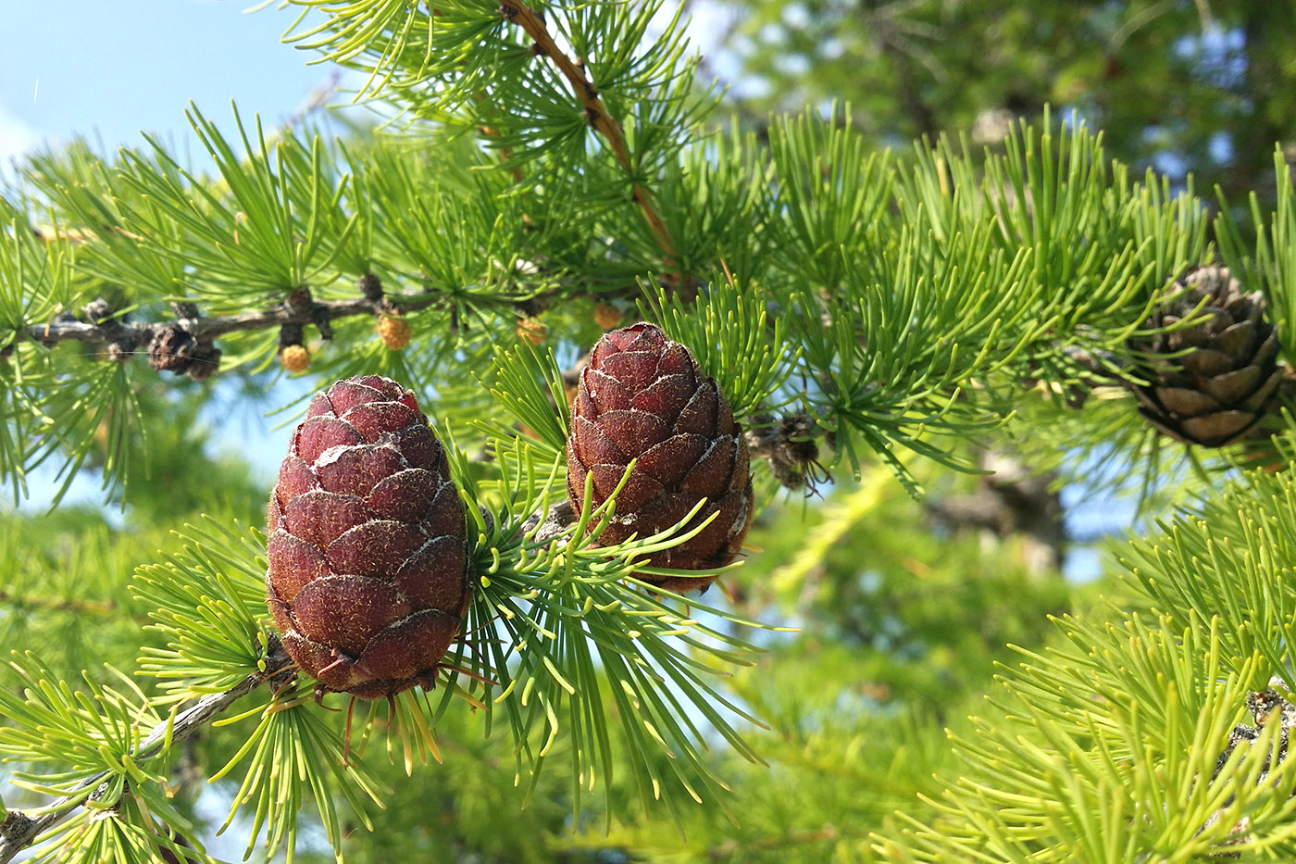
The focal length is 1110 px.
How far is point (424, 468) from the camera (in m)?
0.122
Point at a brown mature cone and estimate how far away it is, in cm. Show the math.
Position in the image: (367, 544)
Edges: (362, 378), (372, 696)
Size in the image = sqrt((372 - 362)^2 + (696 - 378)^2) = 318 px
True size ≈ 3.4 cm
Distance = focal length * true size / size in the image = 1110 * 3.4 / 318 = 11.9 cm
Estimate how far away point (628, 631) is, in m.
0.126
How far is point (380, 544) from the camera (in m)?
0.116
